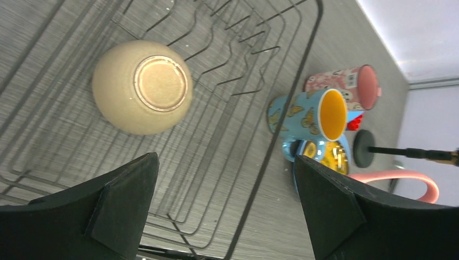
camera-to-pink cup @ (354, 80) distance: 41.4 cm
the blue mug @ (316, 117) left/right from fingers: right: 13.6 cm
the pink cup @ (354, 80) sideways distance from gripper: right: 22.7 cm
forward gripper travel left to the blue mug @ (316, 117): 16.2 cm
